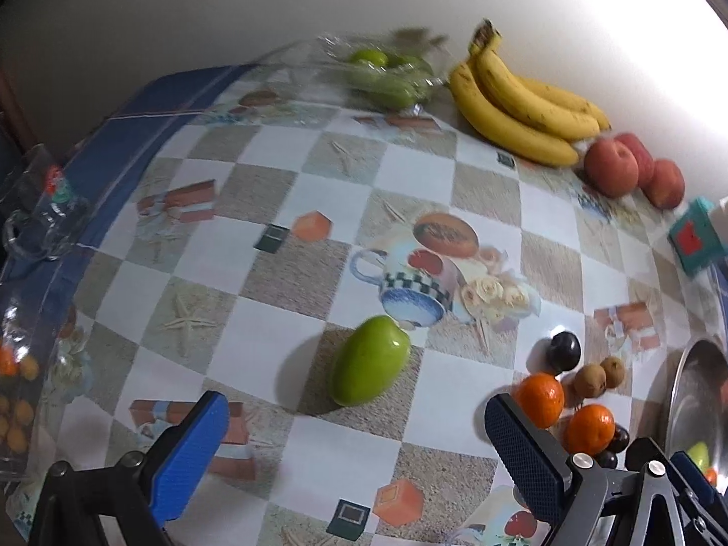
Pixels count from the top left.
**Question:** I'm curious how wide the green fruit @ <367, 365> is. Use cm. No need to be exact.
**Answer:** about 3 cm

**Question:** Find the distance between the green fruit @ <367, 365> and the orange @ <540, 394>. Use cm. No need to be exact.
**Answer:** about 11 cm

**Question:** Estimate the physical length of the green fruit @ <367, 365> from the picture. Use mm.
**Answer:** about 54 mm

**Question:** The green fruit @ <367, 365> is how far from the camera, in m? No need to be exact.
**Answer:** about 0.16 m

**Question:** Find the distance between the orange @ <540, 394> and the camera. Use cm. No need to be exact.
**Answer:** about 15 cm

